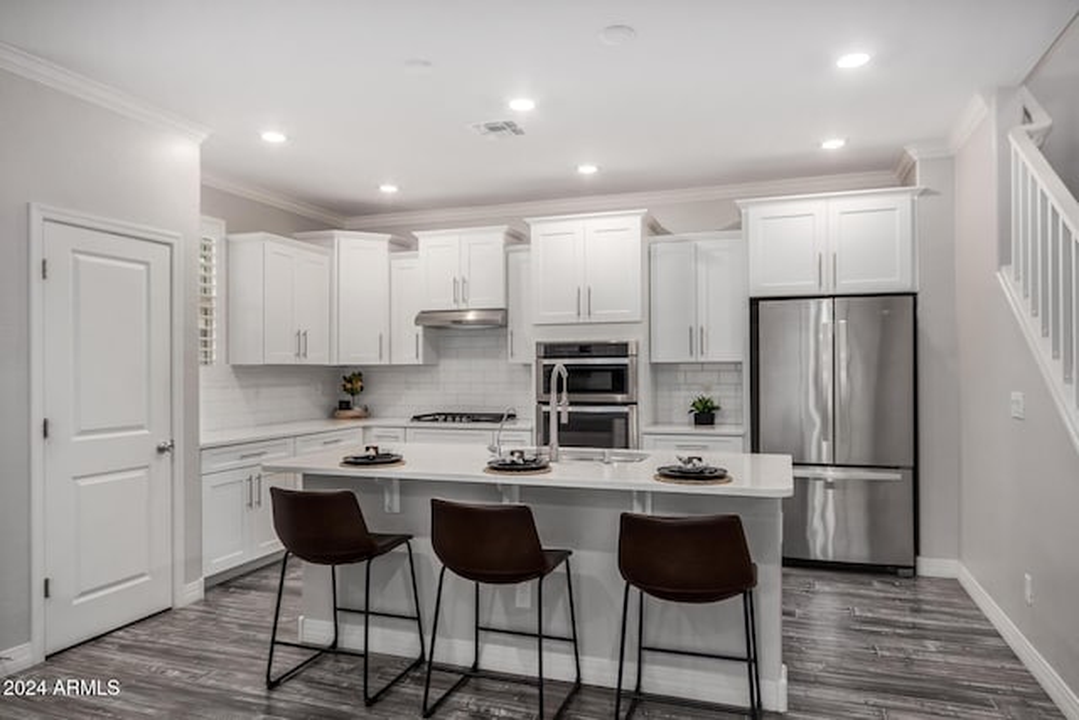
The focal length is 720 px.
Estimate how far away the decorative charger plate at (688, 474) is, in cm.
286.1
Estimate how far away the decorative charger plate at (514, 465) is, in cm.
312.1
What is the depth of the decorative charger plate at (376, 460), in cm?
337.3
